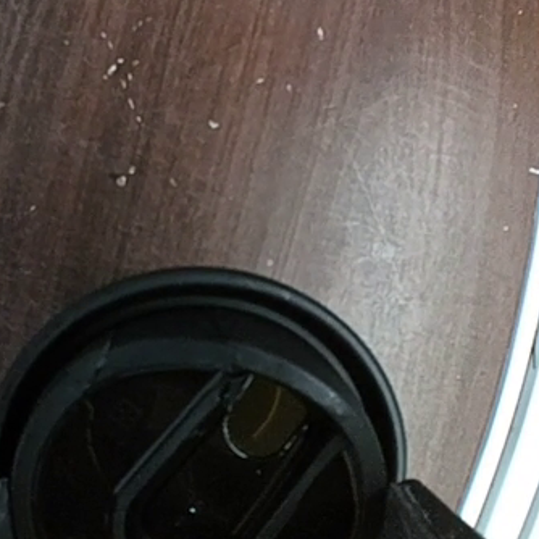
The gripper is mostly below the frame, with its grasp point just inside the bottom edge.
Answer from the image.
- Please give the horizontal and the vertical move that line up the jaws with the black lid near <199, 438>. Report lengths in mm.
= left: 0, up: 17
